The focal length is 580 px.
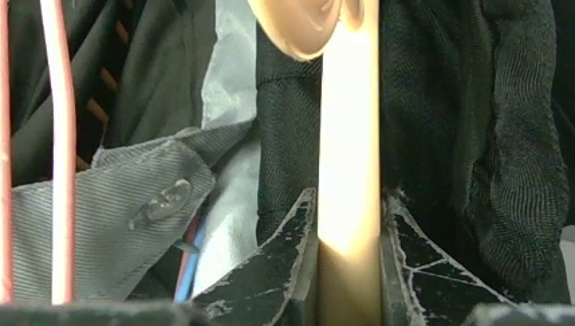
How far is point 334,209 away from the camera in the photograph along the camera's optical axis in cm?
11.3

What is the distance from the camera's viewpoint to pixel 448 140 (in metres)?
0.157

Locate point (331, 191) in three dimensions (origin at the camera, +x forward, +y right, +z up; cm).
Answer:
(11.5, 0.9, -0.5)

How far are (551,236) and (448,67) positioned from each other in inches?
2.15

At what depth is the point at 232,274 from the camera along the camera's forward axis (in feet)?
0.304

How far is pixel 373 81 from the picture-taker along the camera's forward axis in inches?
4.76

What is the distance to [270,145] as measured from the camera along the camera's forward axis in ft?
0.564

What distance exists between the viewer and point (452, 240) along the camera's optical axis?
0.481ft

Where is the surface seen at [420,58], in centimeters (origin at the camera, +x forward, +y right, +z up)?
(16.0, 3.8, 3.0)

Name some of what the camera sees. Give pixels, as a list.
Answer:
- cream hanger (347, 78)

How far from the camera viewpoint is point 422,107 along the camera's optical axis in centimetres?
15.9

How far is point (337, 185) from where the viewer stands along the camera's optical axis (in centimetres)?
11.5
